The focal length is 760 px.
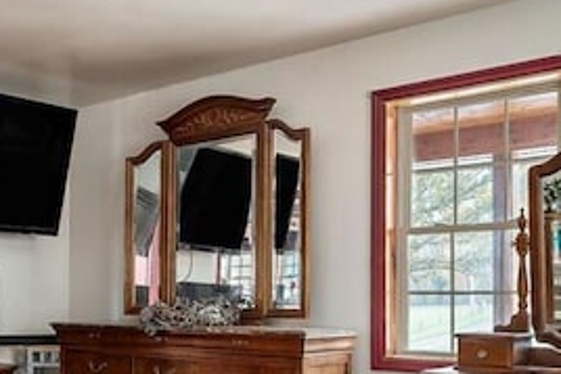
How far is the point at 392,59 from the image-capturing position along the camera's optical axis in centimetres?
424

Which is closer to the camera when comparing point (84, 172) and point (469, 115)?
point (469, 115)

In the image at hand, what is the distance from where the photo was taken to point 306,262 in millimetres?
4326

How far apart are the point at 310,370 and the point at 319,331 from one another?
0.97ft

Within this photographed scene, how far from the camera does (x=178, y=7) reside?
12.4 ft

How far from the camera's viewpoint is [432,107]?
4.19 metres

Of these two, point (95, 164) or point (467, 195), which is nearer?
point (467, 195)

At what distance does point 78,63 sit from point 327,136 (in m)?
1.57

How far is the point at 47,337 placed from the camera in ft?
17.2

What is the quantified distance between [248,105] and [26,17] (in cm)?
137

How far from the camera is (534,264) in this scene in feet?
11.9

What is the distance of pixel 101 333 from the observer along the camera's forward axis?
4413mm

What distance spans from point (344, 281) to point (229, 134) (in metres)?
1.15

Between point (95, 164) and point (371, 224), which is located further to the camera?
point (95, 164)

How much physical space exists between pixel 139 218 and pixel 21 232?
2.61 feet

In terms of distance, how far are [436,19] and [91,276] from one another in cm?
289

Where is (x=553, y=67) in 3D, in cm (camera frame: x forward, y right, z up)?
(377, 122, 52)

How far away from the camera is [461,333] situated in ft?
11.8

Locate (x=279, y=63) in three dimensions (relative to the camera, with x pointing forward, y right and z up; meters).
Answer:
(4.63, -0.02, 0.71)

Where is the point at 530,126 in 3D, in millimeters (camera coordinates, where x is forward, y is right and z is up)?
(3906, 1175, 271)

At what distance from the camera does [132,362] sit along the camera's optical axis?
14.0 ft
